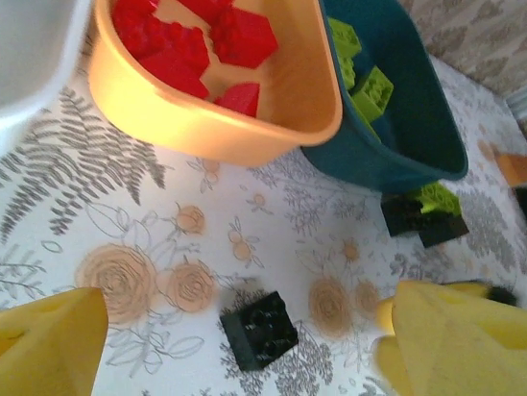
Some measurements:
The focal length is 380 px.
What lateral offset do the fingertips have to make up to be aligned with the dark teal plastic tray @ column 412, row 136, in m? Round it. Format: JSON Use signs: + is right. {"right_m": 0.17}
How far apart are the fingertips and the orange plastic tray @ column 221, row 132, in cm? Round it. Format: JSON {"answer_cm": 12}
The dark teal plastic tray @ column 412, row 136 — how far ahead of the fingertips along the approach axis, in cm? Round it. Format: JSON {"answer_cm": 29}
